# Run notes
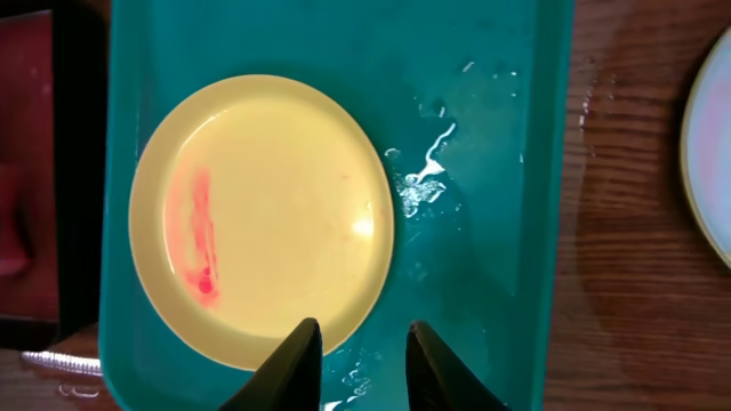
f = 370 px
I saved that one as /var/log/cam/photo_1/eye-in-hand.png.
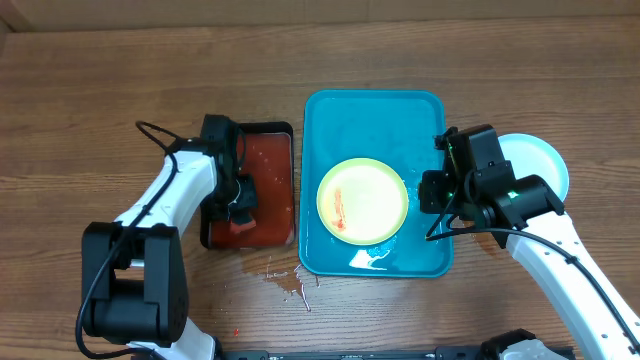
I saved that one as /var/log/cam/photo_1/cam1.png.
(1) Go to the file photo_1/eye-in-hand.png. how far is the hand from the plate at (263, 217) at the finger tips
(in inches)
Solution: 6.7
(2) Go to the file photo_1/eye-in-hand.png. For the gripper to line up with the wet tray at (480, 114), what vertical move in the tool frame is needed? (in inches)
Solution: up: 1.2
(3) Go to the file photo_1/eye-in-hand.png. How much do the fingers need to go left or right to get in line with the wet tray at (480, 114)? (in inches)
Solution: right: 2.7
